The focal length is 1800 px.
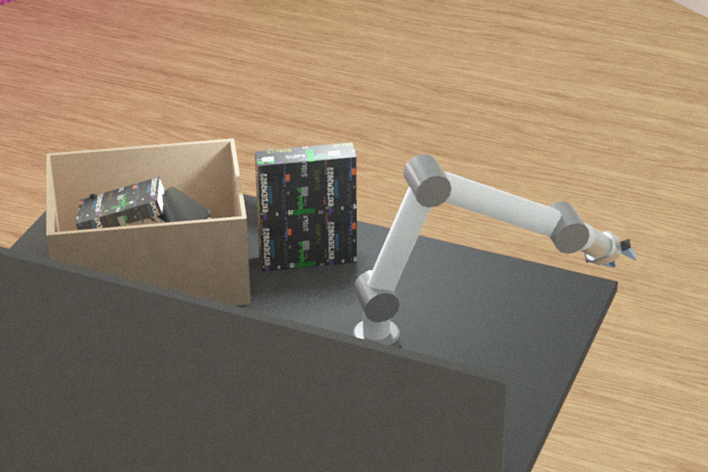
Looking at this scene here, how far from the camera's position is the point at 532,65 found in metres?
6.322

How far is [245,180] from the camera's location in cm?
574.4

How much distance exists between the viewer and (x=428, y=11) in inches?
261.52

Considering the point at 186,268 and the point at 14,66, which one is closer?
the point at 186,268

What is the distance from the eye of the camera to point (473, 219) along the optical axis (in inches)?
218.99

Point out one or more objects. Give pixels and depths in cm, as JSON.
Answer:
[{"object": "book", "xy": [122, 206], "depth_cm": 372.2}, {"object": "box", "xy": [307, 206], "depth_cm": 376.6}]

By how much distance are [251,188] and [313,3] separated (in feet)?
4.053

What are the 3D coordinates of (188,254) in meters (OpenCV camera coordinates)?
(-0.337, 0.038, 3.660)

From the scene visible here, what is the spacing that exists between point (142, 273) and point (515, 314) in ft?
2.535

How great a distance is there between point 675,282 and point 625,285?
0.149m

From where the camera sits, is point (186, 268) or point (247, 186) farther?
point (247, 186)

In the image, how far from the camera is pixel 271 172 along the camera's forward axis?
370.2cm

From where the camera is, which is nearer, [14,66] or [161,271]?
[161,271]

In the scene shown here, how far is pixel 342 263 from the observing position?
12.689ft

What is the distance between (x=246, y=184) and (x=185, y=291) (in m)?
2.029

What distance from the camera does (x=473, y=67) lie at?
6311 mm

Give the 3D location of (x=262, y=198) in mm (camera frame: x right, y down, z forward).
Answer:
(-190, -77, 3736)

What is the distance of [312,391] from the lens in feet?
10.335
